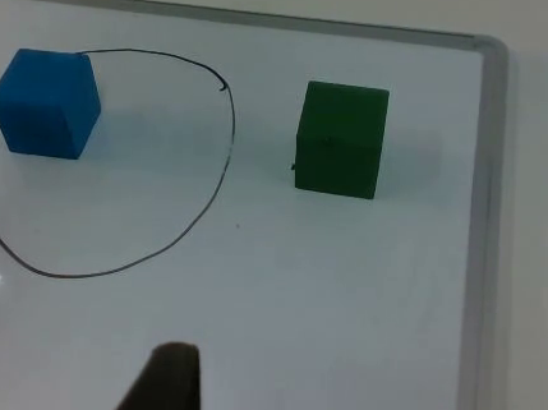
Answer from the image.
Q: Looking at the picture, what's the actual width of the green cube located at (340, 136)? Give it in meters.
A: ~0.047 meters.
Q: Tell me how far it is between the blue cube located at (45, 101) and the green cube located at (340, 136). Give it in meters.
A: ~0.179 meters.
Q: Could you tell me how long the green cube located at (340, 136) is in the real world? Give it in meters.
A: ~0.066 meters.
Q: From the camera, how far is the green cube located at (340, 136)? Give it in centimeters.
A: ~44.5 centimeters.
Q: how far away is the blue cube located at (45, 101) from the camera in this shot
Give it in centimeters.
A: ~47.4 centimeters.
